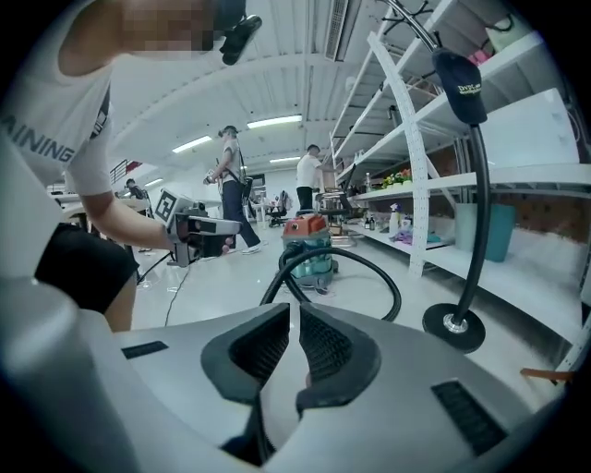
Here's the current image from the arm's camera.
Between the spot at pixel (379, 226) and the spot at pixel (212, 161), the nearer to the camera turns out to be the spot at pixel (379, 226).
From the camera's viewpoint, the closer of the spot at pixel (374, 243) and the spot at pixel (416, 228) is the spot at pixel (416, 228).
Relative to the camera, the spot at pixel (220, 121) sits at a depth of 2.71 metres.
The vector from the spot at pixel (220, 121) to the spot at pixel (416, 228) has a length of 4.29 metres.
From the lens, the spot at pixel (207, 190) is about 5.05 metres away.
